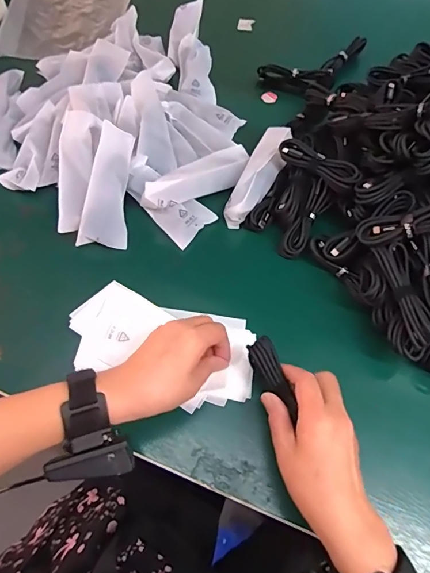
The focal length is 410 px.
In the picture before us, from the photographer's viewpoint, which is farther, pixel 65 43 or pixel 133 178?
pixel 65 43

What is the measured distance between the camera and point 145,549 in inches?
16.08

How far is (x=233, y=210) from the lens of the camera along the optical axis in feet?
1.660

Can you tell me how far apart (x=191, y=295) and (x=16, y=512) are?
0.323 m

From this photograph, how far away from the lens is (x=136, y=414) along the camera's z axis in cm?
35.1

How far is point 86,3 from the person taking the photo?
2.440 ft

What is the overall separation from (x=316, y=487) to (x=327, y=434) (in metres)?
0.040

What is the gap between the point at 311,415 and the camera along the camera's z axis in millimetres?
346

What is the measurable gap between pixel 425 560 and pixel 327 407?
16.3 centimetres

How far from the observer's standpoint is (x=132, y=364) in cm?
36.7

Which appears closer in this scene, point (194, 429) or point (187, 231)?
point (194, 429)

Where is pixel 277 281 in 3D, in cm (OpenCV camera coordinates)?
(7.8, -0.7, 51.1)

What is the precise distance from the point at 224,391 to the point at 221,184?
0.258m

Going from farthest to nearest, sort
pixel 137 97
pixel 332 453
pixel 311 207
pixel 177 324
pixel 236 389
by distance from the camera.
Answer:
pixel 137 97, pixel 311 207, pixel 236 389, pixel 177 324, pixel 332 453

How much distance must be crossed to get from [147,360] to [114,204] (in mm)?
226

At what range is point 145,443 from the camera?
41.0cm

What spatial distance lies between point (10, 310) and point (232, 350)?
28.5cm

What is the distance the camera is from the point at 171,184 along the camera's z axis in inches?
19.25

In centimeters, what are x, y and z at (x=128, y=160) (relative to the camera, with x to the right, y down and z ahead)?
(-11.1, -16.3, 52.1)

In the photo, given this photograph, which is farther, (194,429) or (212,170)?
(212,170)

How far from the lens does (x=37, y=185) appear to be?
1.744ft

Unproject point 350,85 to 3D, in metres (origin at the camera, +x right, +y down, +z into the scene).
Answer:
(0.207, -0.310, 0.618)

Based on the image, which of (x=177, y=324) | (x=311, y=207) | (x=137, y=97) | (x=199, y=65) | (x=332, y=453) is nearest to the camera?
(x=332, y=453)
